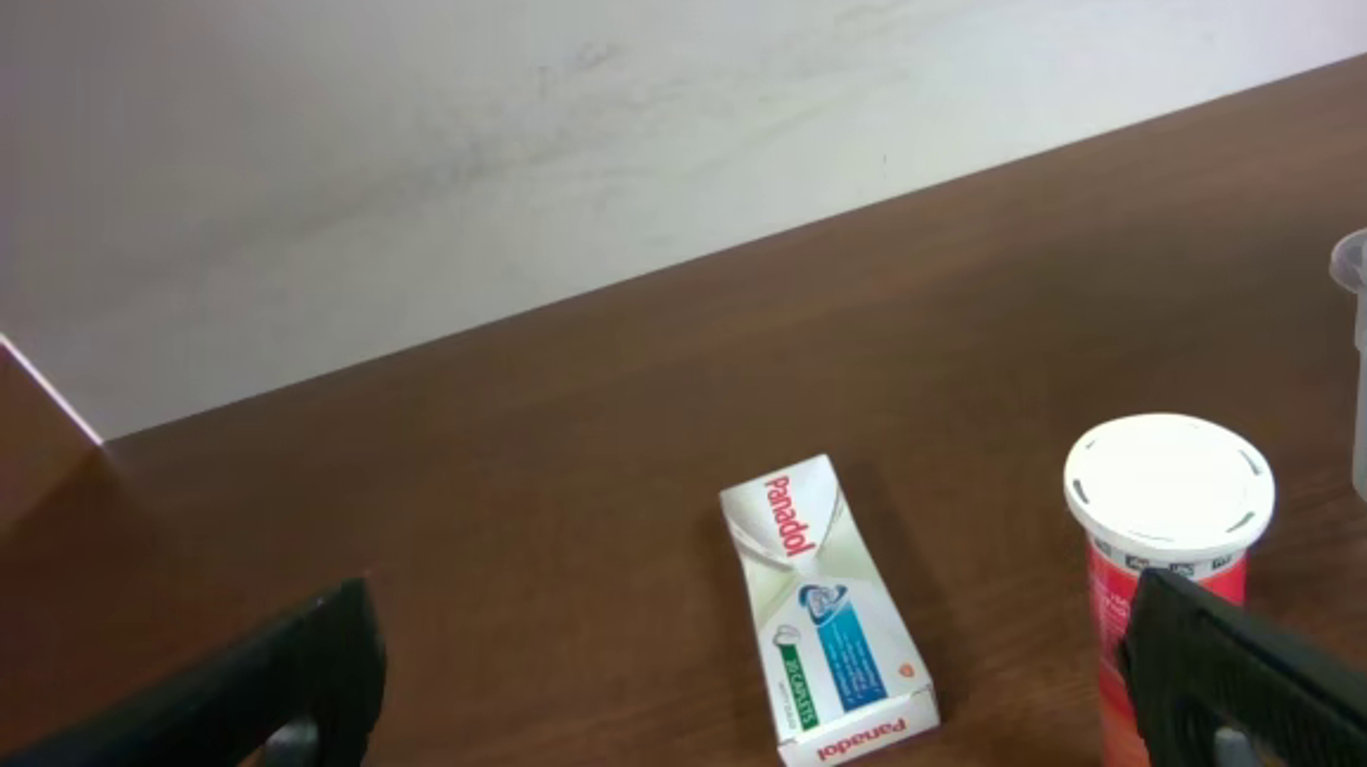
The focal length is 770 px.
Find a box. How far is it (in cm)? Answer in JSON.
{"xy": [844, 671], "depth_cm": 24.7}
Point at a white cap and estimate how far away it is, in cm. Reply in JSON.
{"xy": [1166, 474], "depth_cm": 14.3}
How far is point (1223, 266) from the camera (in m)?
0.420
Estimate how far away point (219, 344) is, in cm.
62.6
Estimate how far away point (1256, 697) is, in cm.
7.1
